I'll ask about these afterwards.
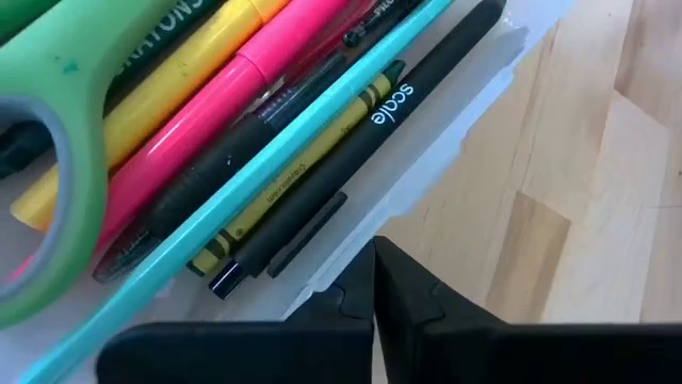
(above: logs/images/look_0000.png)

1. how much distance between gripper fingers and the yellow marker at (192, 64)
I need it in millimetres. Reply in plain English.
74 mm, roughly.
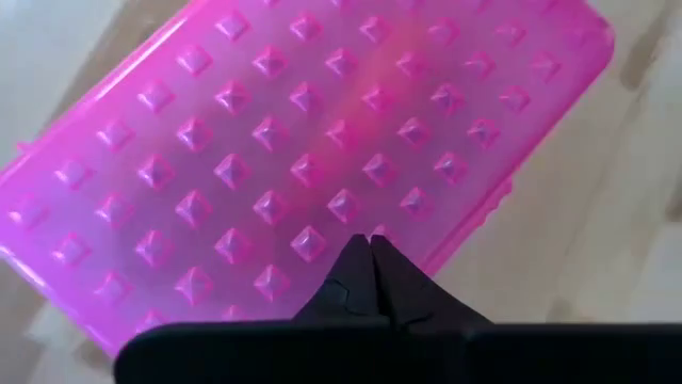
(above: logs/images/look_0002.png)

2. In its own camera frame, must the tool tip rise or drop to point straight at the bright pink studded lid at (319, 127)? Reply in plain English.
Shift up.
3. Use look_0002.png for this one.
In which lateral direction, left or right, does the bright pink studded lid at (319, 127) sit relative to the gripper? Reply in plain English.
left
